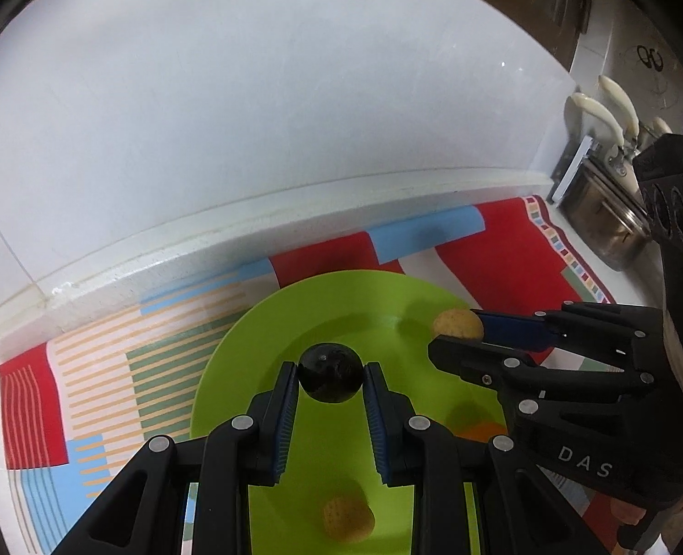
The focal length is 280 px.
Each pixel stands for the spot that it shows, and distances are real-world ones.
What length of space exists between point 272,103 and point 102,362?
0.207 meters

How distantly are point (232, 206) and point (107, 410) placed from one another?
0.169 metres

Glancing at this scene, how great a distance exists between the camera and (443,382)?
0.170 m

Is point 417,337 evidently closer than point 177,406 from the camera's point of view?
No

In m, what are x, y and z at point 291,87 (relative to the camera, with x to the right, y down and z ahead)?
(-0.028, -0.113, 0.137)

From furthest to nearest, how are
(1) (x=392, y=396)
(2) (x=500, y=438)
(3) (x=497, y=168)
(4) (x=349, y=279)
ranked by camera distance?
(3) (x=497, y=168) → (4) (x=349, y=279) → (1) (x=392, y=396) → (2) (x=500, y=438)

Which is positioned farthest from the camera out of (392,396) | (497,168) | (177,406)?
(497,168)

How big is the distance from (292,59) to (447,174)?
19.8 cm

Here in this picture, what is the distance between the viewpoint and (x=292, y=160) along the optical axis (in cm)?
17.9

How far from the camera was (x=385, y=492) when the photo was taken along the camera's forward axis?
0.122m

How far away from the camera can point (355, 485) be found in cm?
12.4

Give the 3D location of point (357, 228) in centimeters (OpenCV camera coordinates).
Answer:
(1.3, -4.1, 23.6)

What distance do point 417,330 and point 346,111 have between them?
15.9 centimetres

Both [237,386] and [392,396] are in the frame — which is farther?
[237,386]

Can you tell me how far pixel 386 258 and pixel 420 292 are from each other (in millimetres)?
48

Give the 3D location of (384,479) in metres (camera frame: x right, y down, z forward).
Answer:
(0.012, 0.054, 0.062)

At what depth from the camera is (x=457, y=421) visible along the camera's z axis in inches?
6.03

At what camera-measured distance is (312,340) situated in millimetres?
174

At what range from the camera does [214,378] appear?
138 mm

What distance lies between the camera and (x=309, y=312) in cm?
18.0

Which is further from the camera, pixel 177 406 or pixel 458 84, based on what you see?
pixel 458 84

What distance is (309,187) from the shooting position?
8.00 inches

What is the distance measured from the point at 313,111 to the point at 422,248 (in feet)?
0.509
